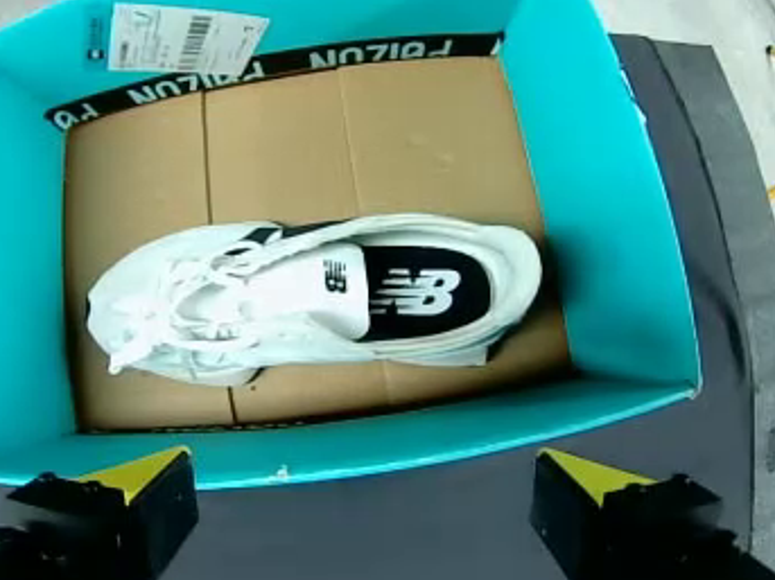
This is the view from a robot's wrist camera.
the tongue located at (319, 283) camera distance: 25.0 cm
the sneaker located at (209, 303) breadth: 7.4 cm
